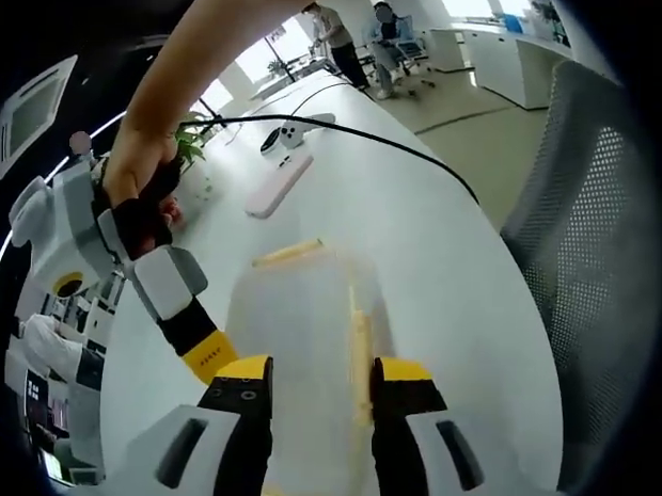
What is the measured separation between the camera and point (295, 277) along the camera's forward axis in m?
0.253

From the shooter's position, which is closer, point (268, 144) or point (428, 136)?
point (268, 144)

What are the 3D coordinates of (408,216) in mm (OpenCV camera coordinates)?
(83, -35, 231)

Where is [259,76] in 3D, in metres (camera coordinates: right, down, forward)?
(-1.351, -3.378, 3.312)

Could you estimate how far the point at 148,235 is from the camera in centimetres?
9.2

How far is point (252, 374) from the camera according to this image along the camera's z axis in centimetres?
8.1

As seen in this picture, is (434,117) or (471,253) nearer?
(471,253)

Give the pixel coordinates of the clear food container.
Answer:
[308, 341]

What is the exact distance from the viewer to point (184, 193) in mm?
483

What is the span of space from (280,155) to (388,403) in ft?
1.707

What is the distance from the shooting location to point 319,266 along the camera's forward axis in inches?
9.71

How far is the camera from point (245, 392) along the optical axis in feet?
0.227

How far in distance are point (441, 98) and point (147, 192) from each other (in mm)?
2814

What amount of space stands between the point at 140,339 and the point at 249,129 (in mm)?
924

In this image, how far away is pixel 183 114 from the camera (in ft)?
0.372

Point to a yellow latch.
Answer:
(360, 348)

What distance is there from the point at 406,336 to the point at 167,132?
23.6 centimetres

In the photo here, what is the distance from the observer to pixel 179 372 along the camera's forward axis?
0.826ft

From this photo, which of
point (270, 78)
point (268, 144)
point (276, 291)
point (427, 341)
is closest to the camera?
point (427, 341)

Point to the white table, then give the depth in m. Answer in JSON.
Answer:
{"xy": [437, 245], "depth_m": 0.197}
